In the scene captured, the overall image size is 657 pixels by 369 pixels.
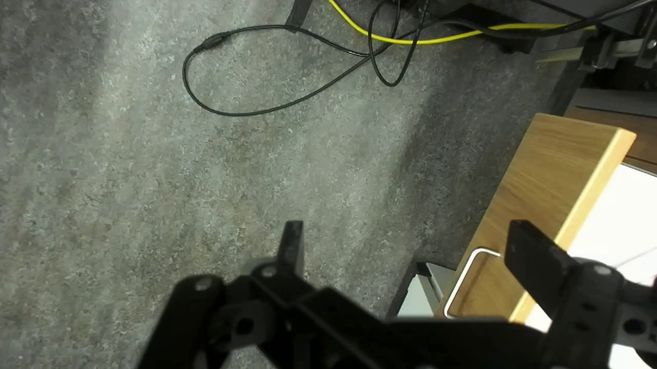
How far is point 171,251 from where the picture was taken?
1.40 m

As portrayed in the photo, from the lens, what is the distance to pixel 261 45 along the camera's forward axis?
1170 millimetres

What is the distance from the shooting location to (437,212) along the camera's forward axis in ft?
4.24

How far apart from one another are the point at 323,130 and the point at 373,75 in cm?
23.5

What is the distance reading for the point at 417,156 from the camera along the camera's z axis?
1.24 m

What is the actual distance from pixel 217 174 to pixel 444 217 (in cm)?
79.8

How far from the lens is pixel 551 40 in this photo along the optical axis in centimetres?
110.9

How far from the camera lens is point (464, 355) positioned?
3.33 inches

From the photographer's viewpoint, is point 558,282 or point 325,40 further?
point 325,40

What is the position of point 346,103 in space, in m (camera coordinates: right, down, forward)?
(0.053, -0.264, 1.204)

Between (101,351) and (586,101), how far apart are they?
1923 millimetres

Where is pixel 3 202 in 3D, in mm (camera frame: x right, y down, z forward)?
(-1195, 62, 1381)

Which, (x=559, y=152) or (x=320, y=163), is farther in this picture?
(x=320, y=163)

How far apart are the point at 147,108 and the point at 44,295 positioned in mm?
901

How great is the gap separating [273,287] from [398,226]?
4.074 feet

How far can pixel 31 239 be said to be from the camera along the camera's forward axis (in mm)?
1420

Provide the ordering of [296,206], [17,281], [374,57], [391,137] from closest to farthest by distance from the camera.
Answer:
[374,57] → [391,137] → [296,206] → [17,281]

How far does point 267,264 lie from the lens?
11.8 centimetres

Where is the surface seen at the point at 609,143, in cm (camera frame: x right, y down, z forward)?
(25.9, -3.9, 34.9)

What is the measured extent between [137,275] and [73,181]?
0.41 metres

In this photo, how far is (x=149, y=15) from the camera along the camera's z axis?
116.6 centimetres

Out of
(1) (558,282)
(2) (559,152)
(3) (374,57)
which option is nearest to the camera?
(1) (558,282)

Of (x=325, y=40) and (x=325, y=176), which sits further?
(x=325, y=176)
